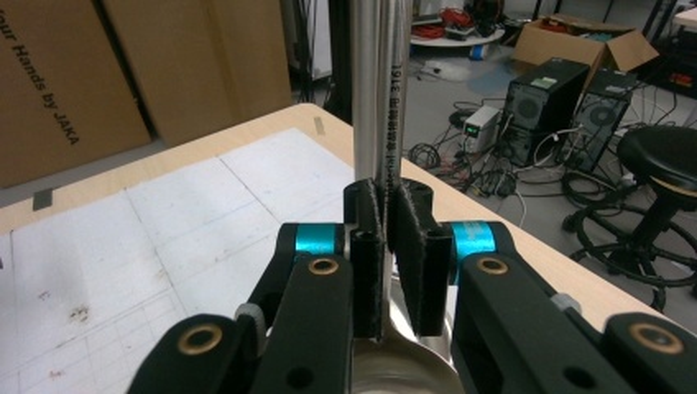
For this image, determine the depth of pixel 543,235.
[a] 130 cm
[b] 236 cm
a
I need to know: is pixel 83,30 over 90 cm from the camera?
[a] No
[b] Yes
b
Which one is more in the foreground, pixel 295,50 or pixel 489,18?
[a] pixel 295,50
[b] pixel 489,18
a
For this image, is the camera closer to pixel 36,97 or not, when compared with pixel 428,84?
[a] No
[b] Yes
b
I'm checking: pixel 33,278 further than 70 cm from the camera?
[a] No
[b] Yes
a
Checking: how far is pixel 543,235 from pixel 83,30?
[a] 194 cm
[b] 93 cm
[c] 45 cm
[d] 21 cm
a
